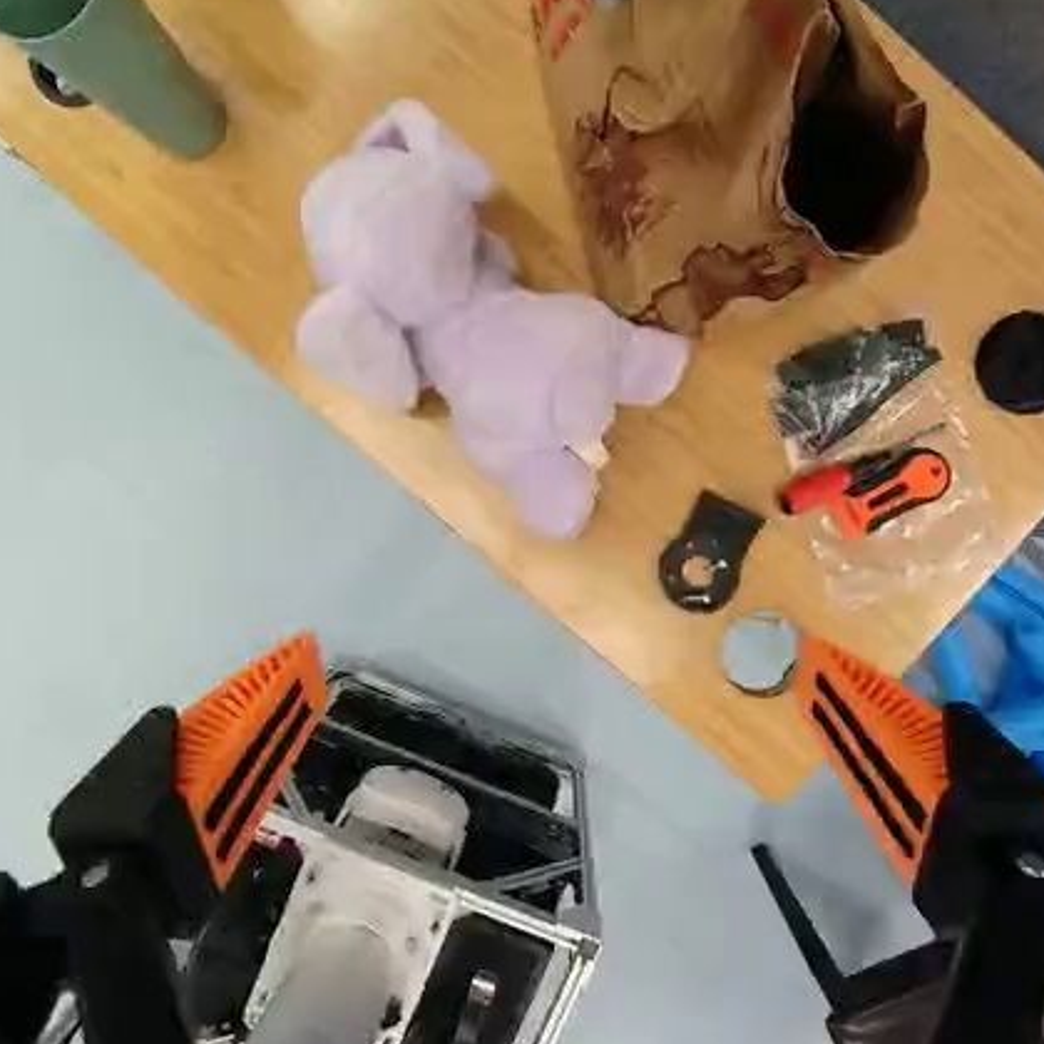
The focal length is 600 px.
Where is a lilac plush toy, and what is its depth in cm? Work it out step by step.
Location: (468, 329)
Opposite edges: (308, 183), (602, 447)
Span in the image = √((602 − 308)² + (447 − 183)²) = 395 px
Physical span ≈ 26.4 cm
Depth = focal length × physical span ÷ span in the image = 600 × 26.4 ÷ 395 = 40.1 cm
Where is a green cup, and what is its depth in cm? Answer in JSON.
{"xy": [113, 55], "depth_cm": 39.3}
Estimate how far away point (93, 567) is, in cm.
126.5
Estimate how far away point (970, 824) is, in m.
0.111
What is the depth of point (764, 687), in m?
0.558
